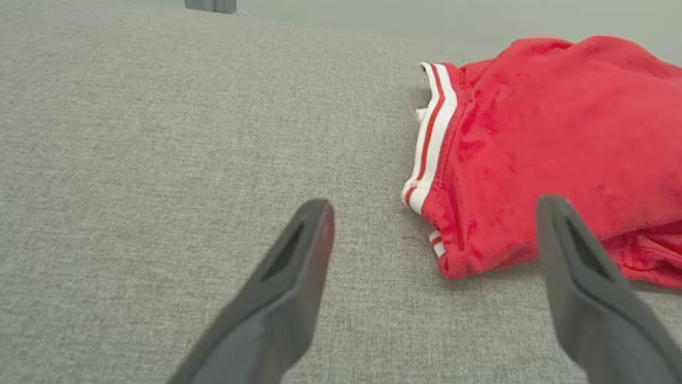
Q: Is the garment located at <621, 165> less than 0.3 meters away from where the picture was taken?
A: Yes
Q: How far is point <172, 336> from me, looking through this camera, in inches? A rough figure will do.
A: 8
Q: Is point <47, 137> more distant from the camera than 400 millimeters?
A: No
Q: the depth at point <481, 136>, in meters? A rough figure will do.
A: 0.26
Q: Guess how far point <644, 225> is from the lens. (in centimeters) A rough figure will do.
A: 22
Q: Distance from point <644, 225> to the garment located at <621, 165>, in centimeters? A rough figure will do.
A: 3
